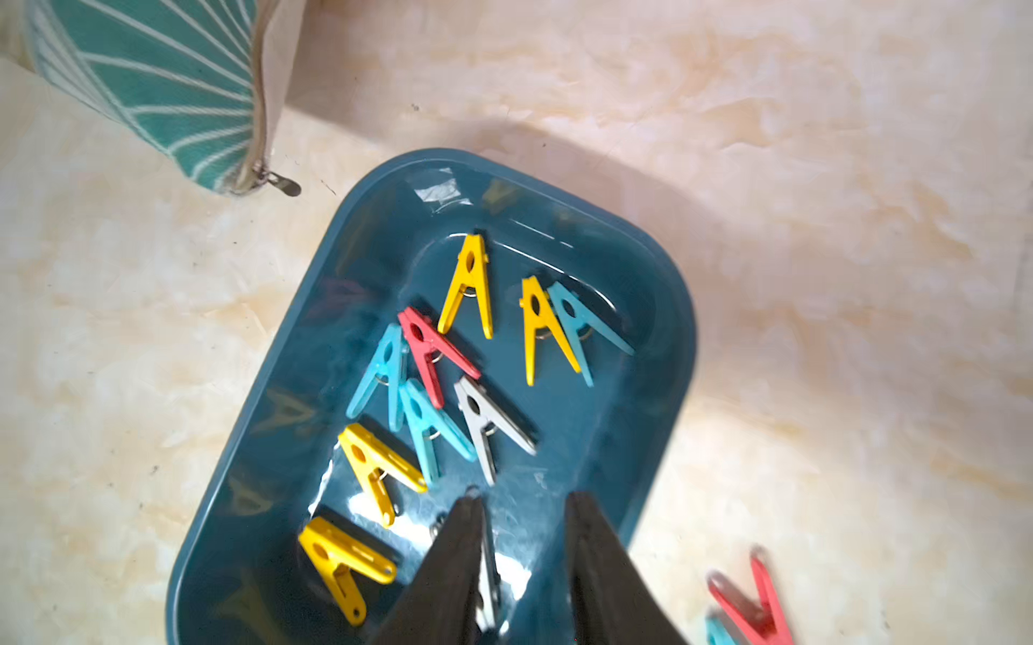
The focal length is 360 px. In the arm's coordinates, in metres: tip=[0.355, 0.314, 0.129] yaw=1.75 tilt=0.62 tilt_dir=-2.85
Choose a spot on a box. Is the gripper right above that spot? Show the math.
Box: at (664, 345)
Where the gripper would land: (541, 448)
Error right in the image: about 0.058 m
Error up in the image: about 0.051 m
Image right, in the arm's axes = (cos(yaw), sin(yaw)) = (cos(1.75), sin(1.75)) = (-0.178, 0.984)
Image up, in the arm's axes = (-sin(yaw), cos(yaw)) = (-0.984, -0.178)
Move = error right * image right + error up * image up = 0.058 * (-0.178, 0.984) + 0.051 * (-0.984, -0.178) = (-0.061, 0.048) m
Goal = tip + move = (0.355, 0.314) + (-0.061, 0.048) = (0.294, 0.362) m
Length of the move = sqrt((-0.061)^2 + 0.048^2) = 0.078 m
Lined up (within 0.02 m)? 0.078 >= 0.02, so no
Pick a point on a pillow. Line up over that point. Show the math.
Pillow: at (168, 83)
Where the gripper would land: (541, 448)
Error right in the image: about -0.132 m
Error up in the image: about 0.132 m
Image right, in the arm's axes = (cos(yaw), sin(yaw)) = (cos(1.75), sin(1.75)) = (-0.178, 0.984)
Image up, in the arm's axes = (-sin(yaw), cos(yaw)) = (-0.984, -0.178)
Move = error right * image right + error up * image up = -0.132 * (-0.178, 0.984) + 0.132 * (-0.984, -0.178) = (-0.106, -0.153) m
Goal = tip + move = (0.355, 0.314) + (-0.106, -0.153) = (0.249, 0.161) m
Length of the move = sqrt((-0.106)^2 + (-0.153)^2) = 0.186 m
Lined up before the move (within 0.02 m)? 0.186 >= 0.02, so no
